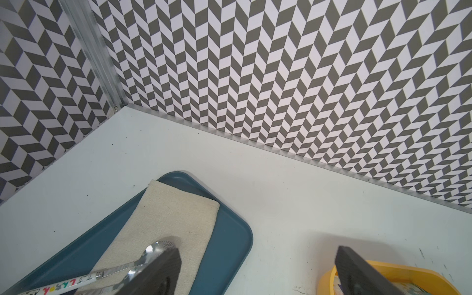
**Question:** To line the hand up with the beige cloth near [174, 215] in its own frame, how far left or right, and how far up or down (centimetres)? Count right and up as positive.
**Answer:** -13.3, -14.4

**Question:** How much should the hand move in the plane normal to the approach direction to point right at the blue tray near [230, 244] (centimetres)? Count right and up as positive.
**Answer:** -3.1, -19.1

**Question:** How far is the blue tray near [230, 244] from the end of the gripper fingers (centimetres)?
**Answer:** 23.9

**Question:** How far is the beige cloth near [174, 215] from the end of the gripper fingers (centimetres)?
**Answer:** 25.4

